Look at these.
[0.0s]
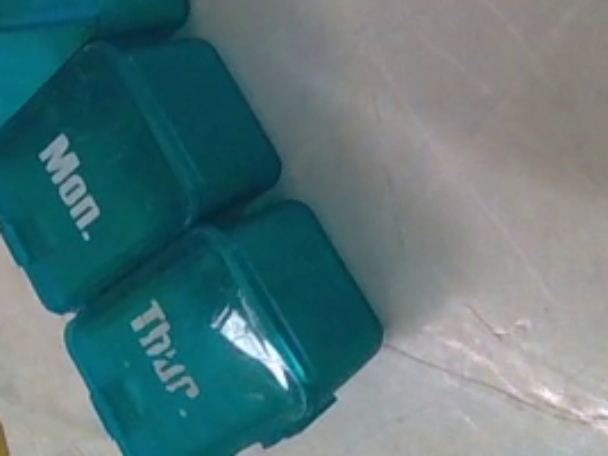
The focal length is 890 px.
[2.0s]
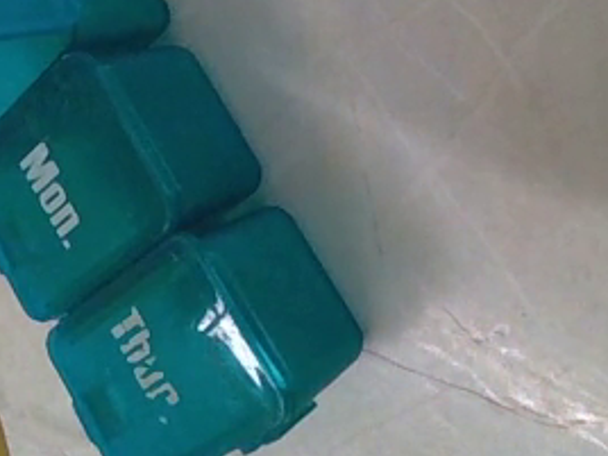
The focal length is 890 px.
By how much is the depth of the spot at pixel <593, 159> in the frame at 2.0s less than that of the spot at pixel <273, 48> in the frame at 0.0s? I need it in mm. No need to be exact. 23 millimetres
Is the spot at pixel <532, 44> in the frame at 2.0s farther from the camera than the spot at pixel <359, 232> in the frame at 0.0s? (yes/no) No
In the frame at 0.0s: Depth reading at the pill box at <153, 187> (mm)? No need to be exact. 120 millimetres
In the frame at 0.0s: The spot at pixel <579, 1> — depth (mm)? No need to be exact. 104 millimetres
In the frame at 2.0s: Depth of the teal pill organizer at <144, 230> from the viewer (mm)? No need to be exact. 121 millimetres
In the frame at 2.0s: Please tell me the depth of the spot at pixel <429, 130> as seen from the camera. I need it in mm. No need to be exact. 119 millimetres
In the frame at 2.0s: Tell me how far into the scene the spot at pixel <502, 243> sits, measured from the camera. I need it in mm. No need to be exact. 118 millimetres
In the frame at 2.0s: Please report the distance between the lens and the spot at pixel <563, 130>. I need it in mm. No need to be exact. 109 millimetres
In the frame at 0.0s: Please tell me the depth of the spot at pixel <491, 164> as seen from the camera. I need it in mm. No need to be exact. 117 millimetres
